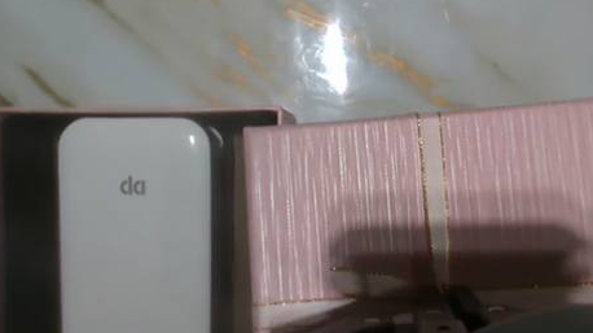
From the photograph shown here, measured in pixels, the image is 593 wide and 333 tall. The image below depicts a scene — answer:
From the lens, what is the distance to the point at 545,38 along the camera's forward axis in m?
0.344

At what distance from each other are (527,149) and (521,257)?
3.1 centimetres

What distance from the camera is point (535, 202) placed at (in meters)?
0.166

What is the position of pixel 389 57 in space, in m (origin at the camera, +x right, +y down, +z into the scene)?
(0.056, -0.066, 0.351)

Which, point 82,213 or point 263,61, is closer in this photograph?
point 82,213

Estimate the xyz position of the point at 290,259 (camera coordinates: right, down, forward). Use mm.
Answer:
(-2, 28, 174)

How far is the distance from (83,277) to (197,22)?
160 mm

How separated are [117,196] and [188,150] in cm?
4.0

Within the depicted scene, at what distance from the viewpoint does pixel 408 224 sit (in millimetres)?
170

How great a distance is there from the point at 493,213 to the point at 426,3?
0.214 meters

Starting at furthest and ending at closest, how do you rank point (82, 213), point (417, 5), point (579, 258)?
1. point (417, 5)
2. point (82, 213)
3. point (579, 258)

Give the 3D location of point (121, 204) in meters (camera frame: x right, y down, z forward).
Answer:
(-0.084, 0.018, 0.289)

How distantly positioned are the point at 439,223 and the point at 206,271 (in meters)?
0.153

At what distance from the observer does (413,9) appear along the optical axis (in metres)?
0.349

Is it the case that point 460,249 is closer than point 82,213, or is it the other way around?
point 460,249

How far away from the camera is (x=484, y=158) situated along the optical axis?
169mm

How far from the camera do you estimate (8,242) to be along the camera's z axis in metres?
0.313

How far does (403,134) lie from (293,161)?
0.111ft

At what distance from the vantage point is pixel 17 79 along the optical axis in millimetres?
366

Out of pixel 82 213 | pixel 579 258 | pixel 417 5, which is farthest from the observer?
pixel 417 5

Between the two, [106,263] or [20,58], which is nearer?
[106,263]

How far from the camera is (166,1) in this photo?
35.9 cm

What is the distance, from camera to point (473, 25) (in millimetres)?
347
